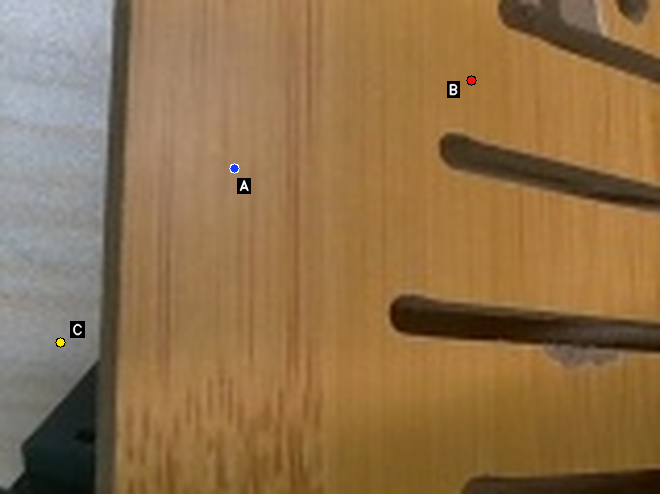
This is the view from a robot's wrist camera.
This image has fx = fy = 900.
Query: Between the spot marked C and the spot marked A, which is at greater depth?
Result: Probably the spot marked C.
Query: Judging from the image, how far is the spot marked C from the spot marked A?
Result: It's about 5.2 centimetres.
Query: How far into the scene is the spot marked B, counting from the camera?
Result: 8.2 centimetres or so.
